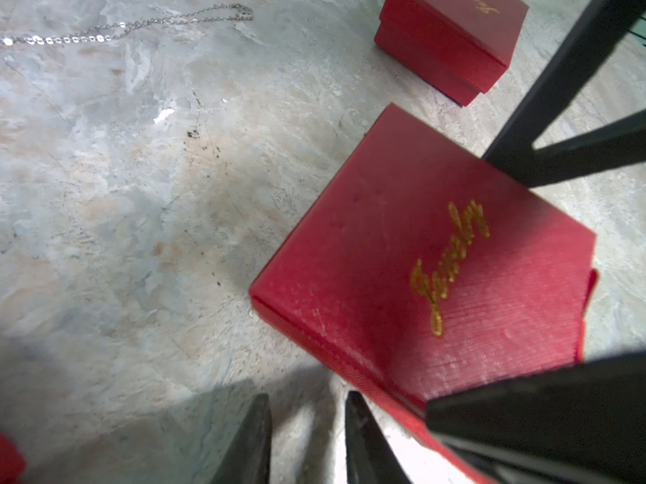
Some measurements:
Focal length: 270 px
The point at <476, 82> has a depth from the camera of 18.4cm.
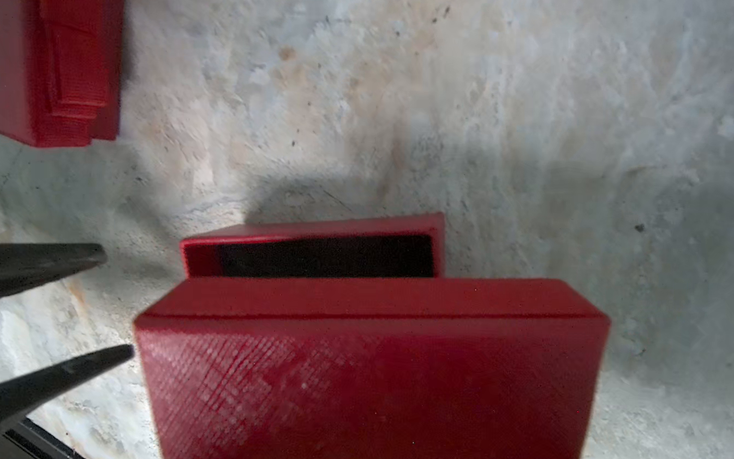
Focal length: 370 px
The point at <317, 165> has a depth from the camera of 13.4cm.
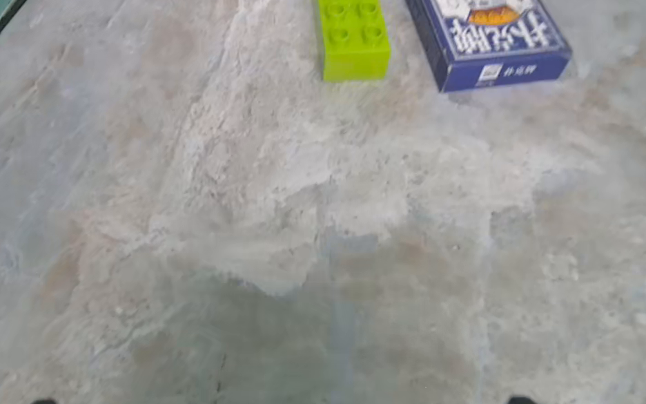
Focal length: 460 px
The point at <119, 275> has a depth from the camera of 18.6cm.
